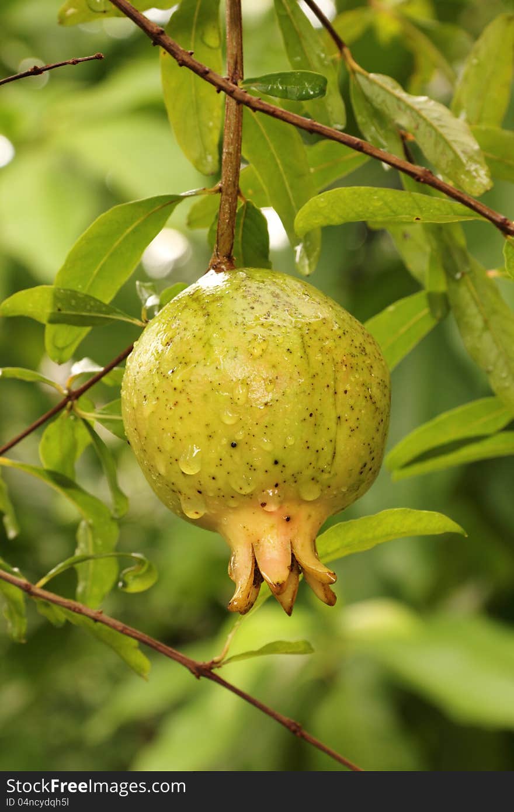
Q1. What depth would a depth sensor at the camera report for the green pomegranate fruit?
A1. 0.345 m

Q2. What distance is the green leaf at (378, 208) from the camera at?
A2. 0.382 m

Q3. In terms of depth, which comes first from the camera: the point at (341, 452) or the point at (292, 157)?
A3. the point at (341, 452)

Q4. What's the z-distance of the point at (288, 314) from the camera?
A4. 0.361 m

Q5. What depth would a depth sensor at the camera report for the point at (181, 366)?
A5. 0.352 m

